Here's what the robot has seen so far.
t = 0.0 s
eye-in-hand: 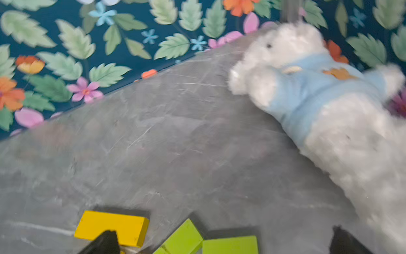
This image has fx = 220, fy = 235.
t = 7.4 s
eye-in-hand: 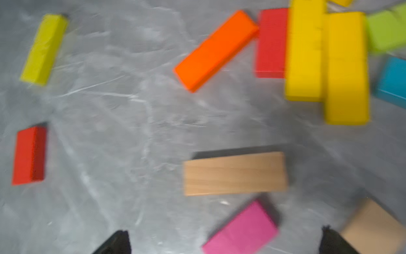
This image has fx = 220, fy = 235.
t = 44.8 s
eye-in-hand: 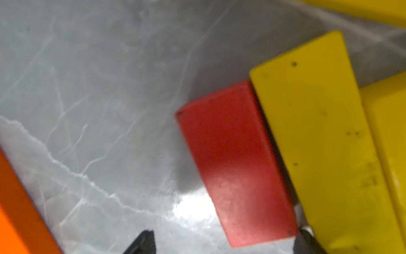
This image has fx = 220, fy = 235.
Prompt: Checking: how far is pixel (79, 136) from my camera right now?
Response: 11.7 centimeters

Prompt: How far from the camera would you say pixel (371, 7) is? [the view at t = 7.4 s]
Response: 18.8 centimeters

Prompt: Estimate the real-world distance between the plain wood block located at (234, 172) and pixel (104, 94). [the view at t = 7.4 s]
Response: 18.0 centimeters

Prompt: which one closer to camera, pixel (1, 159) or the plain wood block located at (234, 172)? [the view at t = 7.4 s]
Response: The plain wood block located at (234, 172)

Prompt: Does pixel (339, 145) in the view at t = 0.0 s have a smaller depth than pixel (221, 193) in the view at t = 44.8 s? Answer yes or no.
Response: No

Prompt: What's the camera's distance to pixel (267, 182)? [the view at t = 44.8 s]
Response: 8.0 centimeters

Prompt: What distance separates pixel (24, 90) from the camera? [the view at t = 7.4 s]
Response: 31.5 centimeters

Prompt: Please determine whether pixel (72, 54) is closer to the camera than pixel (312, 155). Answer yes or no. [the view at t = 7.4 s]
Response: No

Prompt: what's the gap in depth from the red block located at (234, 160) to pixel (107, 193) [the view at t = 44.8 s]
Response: 4.3 centimeters

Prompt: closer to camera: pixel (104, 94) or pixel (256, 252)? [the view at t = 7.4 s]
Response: Pixel (256, 252)

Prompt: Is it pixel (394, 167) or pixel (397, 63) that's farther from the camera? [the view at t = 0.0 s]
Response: Pixel (397, 63)

